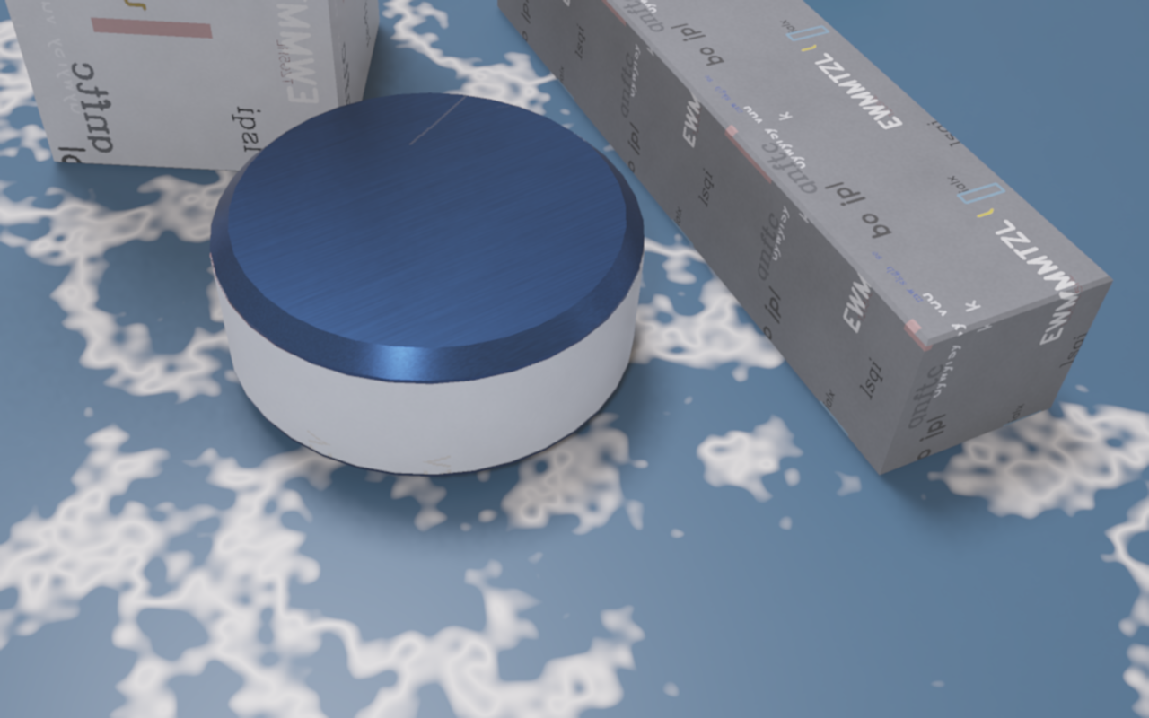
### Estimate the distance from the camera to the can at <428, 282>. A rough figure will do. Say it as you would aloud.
two hundred thirty-two millimetres

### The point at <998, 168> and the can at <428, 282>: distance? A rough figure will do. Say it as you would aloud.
one hundred sixty-seven millimetres

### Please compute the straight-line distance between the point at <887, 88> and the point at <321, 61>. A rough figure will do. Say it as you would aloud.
one hundred twenty-six millimetres

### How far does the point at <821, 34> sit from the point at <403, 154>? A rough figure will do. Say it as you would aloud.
one hundred four millimetres

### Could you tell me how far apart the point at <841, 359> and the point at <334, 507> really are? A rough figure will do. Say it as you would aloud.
one hundred three millimetres

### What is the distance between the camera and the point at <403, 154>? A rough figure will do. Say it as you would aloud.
two hundred fifty-eight millimetres

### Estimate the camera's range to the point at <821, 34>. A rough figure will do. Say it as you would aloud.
two hundred ninety-two millimetres

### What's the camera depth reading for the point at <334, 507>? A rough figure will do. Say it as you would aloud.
two hundred thirty-nine millimetres

